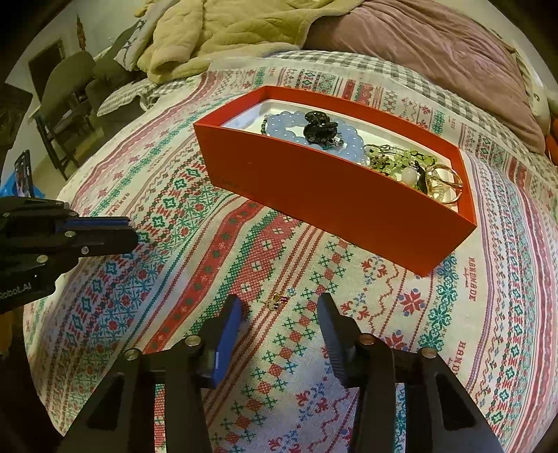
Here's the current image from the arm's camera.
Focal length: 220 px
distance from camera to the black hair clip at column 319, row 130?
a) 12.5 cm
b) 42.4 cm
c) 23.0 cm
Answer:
a)
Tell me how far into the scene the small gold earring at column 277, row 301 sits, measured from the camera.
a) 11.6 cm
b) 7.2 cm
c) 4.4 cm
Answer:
a)
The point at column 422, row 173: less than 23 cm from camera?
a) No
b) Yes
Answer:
b)
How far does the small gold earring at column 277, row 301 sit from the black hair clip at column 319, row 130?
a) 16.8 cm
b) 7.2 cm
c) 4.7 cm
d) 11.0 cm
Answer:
d)
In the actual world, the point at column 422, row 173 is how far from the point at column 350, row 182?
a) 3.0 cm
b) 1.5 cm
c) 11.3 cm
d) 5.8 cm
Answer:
d)
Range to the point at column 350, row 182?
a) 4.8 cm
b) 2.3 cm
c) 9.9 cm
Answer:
c)
